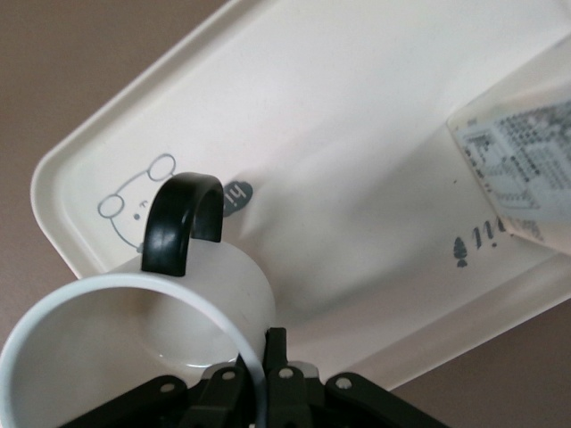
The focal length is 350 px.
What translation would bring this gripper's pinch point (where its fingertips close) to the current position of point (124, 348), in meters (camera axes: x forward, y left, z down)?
(0.012, 0.074, 0.005)

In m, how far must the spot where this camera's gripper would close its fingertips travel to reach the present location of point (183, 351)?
0.06

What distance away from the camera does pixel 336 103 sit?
0.601ft

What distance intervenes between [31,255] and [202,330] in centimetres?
12.9

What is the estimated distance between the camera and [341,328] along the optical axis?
0.20 metres

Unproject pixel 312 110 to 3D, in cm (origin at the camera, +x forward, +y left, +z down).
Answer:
(18.5, -1.3, -5.8)

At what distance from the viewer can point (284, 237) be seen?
7.83 inches

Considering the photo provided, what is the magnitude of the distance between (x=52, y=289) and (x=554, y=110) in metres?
0.28

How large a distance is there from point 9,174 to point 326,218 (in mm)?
199

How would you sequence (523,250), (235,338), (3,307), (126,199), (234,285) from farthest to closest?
(3,307)
(126,199)
(523,250)
(234,285)
(235,338)

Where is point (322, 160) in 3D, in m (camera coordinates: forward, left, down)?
(0.189, -0.019, -0.032)

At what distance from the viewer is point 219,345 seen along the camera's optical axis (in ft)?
0.63

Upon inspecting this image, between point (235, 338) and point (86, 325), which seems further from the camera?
point (86, 325)

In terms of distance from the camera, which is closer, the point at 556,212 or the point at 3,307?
the point at 556,212

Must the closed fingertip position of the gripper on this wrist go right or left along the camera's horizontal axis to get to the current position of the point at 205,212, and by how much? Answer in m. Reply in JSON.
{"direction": "left", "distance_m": 0.029}

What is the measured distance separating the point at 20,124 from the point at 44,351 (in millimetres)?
150

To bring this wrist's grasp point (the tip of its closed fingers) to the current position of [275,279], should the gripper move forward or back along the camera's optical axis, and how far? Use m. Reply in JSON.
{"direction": "forward", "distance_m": 0.039}

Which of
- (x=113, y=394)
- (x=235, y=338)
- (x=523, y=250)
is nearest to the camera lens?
(x=235, y=338)

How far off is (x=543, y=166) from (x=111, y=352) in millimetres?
204

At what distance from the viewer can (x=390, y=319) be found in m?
0.20

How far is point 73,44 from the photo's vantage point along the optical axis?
0.20m

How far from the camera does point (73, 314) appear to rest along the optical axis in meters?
0.14

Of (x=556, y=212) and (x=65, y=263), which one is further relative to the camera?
(x=65, y=263)

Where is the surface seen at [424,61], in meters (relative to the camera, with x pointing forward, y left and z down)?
(0.175, -0.069, -0.080)

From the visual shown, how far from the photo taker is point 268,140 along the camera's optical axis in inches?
7.51

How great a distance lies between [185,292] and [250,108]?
0.371ft

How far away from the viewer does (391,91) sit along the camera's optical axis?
0.18 meters
